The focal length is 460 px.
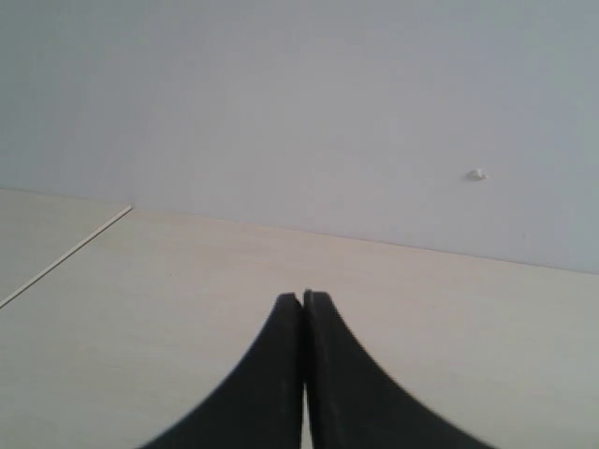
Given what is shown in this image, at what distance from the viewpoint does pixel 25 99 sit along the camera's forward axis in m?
0.690

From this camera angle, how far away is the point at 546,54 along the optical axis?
553mm

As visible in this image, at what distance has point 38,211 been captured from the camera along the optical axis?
719 mm

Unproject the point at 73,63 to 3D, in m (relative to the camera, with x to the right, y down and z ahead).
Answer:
(-0.313, -0.197, 0.650)

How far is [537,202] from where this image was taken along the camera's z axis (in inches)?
25.18

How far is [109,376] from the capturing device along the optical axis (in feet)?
1.361

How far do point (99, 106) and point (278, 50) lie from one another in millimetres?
280

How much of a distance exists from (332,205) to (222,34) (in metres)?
0.284

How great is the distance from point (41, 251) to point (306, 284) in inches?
13.75

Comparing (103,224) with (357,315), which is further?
(103,224)

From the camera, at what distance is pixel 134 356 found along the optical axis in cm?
44.0

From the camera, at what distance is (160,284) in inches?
21.94

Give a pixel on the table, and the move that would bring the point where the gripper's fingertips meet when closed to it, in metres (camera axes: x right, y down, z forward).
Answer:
(65, 254), offset (-0.304, 0.035, 0.486)

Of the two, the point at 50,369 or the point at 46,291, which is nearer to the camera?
the point at 50,369

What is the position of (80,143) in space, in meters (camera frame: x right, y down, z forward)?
(-0.332, -0.092, 0.710)

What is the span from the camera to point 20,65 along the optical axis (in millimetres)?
664

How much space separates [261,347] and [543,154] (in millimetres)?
622

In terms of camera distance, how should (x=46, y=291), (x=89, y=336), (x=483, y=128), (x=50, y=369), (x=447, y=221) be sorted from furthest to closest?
(x=447, y=221) > (x=483, y=128) > (x=46, y=291) > (x=89, y=336) > (x=50, y=369)
